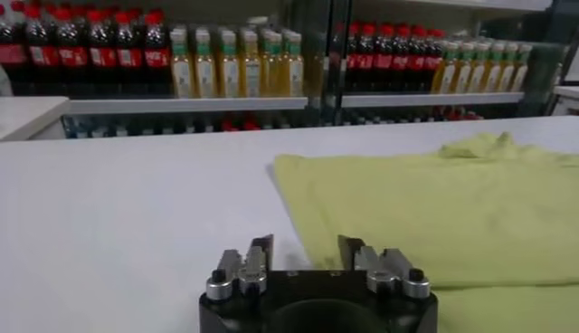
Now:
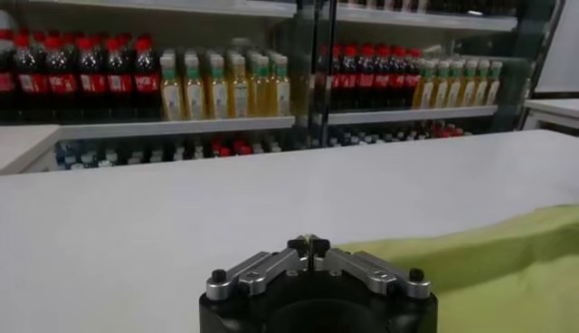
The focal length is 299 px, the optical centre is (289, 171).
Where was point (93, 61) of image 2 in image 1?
[103, 35]
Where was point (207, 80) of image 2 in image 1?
[218, 56]
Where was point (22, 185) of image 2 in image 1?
[22, 151]
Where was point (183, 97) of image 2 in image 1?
[193, 74]
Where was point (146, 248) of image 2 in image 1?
[139, 216]
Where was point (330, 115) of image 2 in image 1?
[344, 97]
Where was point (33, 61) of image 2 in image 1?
[43, 33]
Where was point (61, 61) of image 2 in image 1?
[71, 34]
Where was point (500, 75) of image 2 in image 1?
[529, 59]
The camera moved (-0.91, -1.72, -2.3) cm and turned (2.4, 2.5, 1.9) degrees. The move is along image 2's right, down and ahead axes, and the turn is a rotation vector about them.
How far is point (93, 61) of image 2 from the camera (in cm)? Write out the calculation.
Same point in image 1: (103, 35)
Lens distortion: small
Without the rotation = (103, 35) rotated by (-2.4, -2.5, -1.9) degrees = (84, 53)
Parallax in x = 84 - 93 = -9 px, too small to triangulate
Depth ≈ 83.4 cm
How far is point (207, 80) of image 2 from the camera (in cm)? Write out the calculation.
Same point in image 1: (218, 56)
Lens distortion: small
Without the rotation = (218, 56) rotated by (-2.4, -2.5, -1.9) degrees = (202, 72)
Parallax in y = 72 - 80 = -8 px, too small to triangulate
Depth ≈ 97.0 cm
